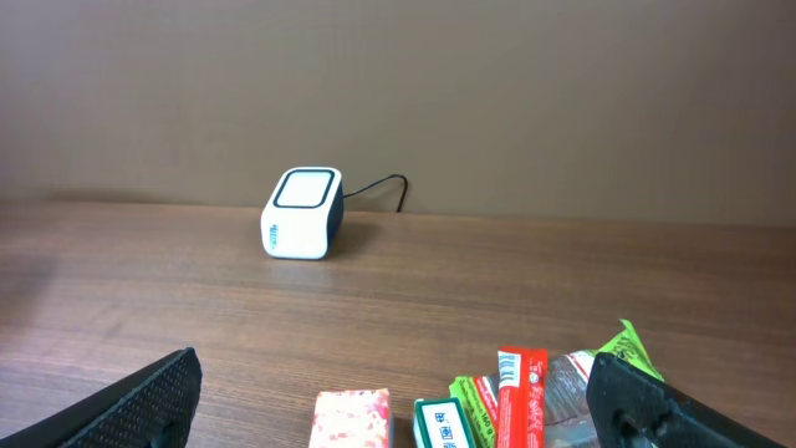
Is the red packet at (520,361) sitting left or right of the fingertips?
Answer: Right
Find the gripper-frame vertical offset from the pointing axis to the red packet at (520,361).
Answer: 0.128 meters down
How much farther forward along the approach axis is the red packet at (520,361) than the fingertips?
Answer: 0.139 meters
